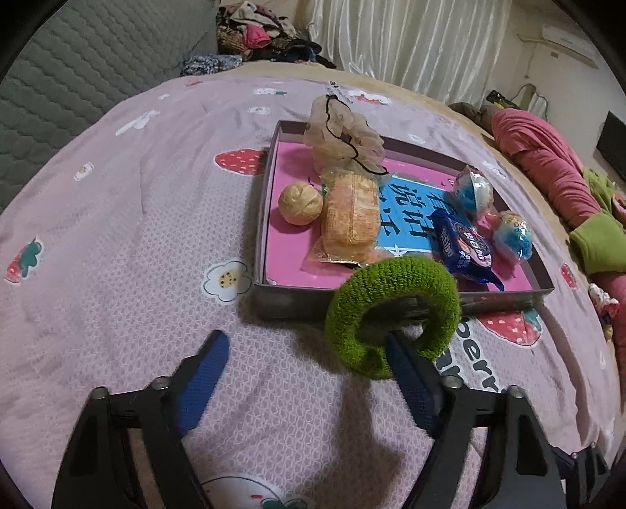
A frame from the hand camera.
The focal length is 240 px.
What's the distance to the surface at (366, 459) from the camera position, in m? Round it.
around 0.09m
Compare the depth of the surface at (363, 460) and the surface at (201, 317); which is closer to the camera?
the surface at (363, 460)
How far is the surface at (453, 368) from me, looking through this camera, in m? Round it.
around 0.13m
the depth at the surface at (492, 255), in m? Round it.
around 0.21m
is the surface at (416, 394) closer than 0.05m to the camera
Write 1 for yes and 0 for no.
0
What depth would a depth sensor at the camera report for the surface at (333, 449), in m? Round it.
around 0.09m
